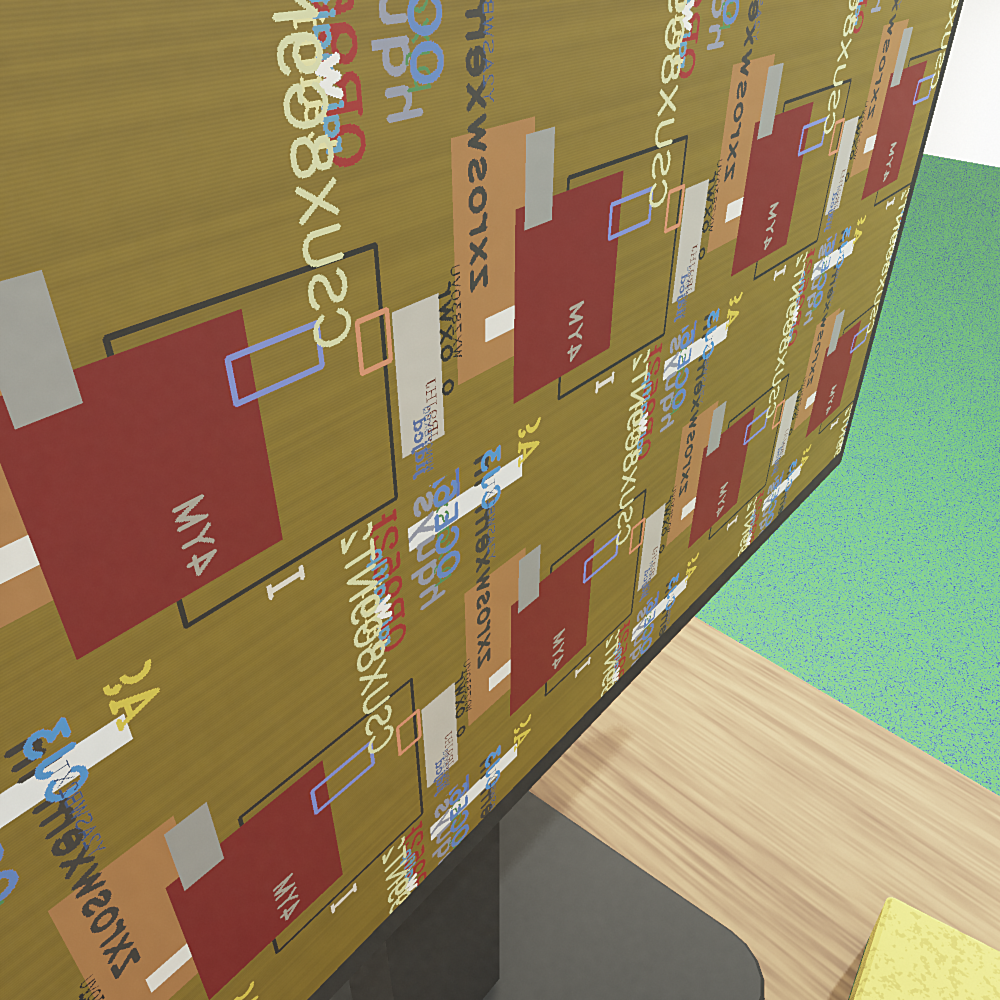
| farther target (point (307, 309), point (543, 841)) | point (543, 841) |
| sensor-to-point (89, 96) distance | 10 centimetres |
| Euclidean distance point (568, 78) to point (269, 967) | 21 centimetres |
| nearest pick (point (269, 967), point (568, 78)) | point (568, 78) |
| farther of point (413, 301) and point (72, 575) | point (413, 301) |
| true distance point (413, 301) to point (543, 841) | 33 centimetres |
